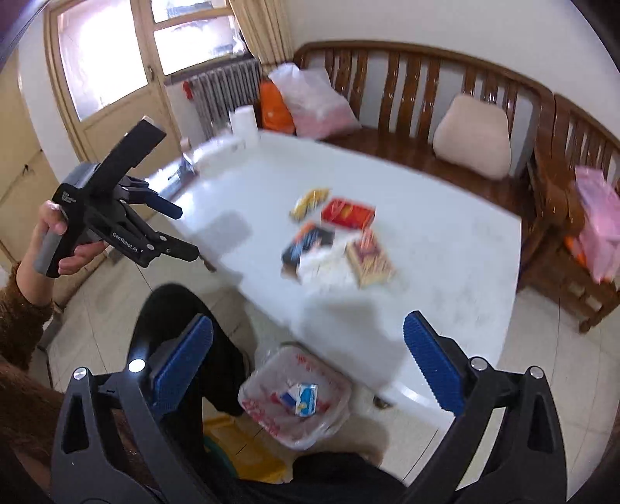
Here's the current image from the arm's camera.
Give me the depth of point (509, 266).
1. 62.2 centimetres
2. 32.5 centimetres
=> 2
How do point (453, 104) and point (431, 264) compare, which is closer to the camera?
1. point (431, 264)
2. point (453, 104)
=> 1
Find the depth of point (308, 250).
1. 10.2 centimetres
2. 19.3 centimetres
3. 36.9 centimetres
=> 3
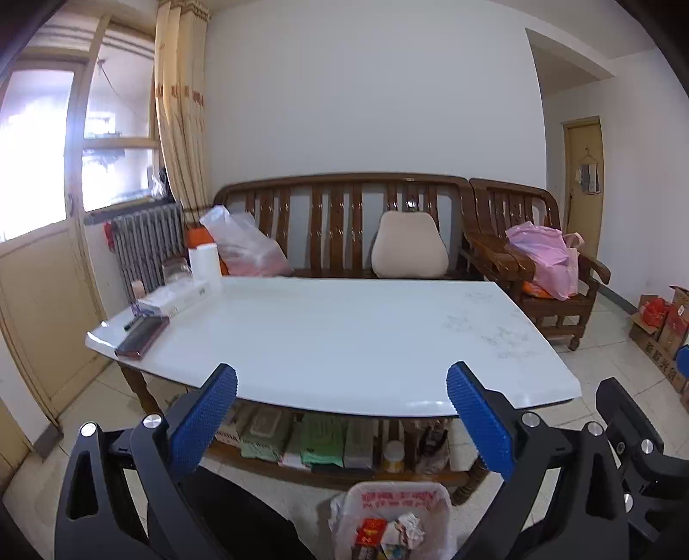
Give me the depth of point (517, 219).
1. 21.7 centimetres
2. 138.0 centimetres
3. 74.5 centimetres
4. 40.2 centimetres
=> 2
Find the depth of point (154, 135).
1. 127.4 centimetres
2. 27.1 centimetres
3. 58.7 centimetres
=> 1
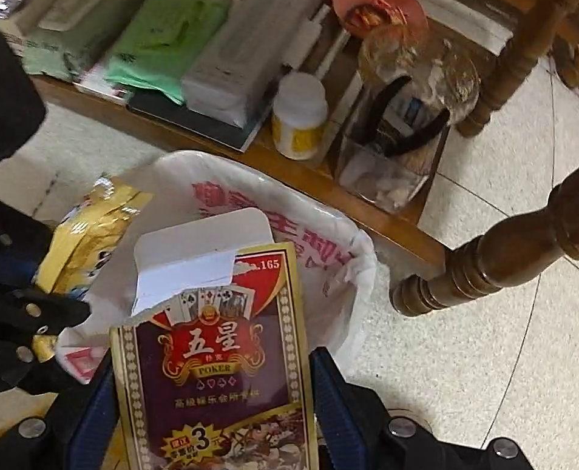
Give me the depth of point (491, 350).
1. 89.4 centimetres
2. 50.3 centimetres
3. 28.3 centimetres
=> 2
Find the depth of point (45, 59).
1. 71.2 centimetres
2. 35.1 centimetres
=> 2
